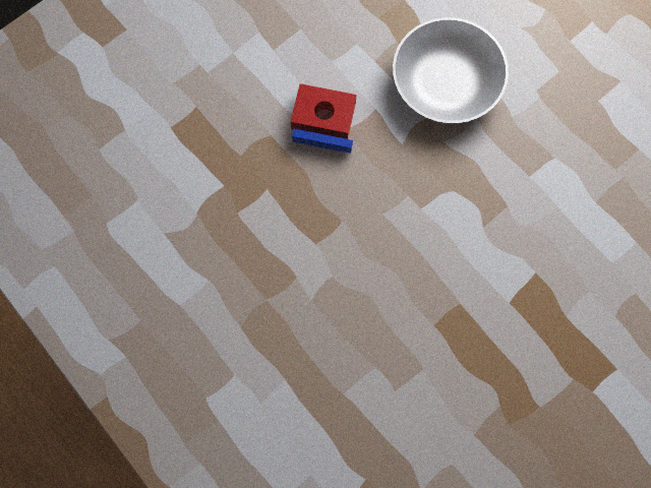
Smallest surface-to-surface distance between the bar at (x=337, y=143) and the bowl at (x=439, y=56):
7.7 centimeters
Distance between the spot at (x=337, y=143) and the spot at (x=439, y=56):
17.8 centimeters
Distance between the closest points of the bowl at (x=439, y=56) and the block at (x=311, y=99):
4.8 centimeters
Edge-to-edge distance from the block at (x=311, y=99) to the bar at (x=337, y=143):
0.5 centimeters
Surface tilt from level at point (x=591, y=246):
0°
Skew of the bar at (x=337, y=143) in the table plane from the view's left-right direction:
12°
